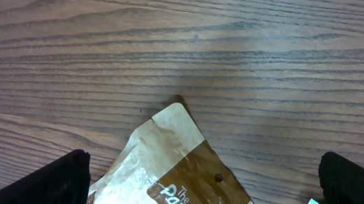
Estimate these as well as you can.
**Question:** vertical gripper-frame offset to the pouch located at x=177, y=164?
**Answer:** 7.2 centimeters down relative to the gripper axis.

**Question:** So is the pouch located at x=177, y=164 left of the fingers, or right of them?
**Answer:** For the pouch located at x=177, y=164, it's left.

